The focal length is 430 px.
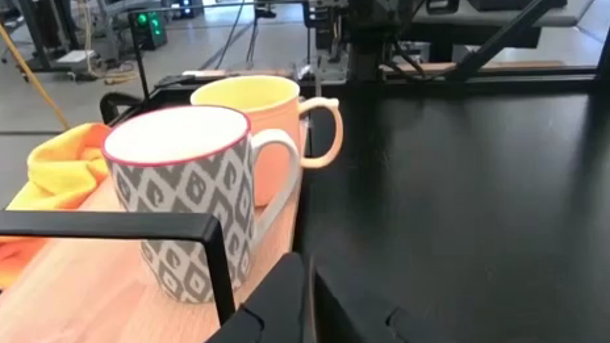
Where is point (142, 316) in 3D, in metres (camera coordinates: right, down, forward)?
(-0.097, 0.087, 0.242)

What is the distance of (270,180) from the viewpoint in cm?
29.7

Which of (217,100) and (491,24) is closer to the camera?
(217,100)

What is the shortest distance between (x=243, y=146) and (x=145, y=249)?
0.08 metres

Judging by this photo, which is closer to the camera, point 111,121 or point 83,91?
point 111,121

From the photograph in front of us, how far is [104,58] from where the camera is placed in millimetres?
3582

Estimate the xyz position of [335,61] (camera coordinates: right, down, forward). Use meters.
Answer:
(0.048, -0.179, 0.717)

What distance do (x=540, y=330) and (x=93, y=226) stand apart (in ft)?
0.90

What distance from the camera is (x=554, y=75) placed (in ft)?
2.11

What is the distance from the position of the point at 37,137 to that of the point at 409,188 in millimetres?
2668

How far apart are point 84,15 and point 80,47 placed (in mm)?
410

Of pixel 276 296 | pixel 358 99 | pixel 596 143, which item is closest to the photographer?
pixel 276 296

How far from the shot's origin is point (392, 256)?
0.34 meters

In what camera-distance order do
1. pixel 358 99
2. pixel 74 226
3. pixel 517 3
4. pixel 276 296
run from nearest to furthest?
pixel 276 296, pixel 74 226, pixel 358 99, pixel 517 3

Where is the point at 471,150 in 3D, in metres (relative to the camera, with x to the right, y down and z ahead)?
(0.178, -0.022, 0.480)

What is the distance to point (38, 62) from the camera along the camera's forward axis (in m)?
3.52

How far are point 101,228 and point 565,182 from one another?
0.43 m

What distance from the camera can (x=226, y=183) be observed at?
0.21 metres

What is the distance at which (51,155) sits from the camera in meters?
0.39

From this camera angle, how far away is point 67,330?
23.3cm

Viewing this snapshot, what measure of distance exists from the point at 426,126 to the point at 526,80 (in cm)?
20.2

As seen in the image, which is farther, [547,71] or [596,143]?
[547,71]

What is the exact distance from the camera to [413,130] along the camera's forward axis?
0.53m
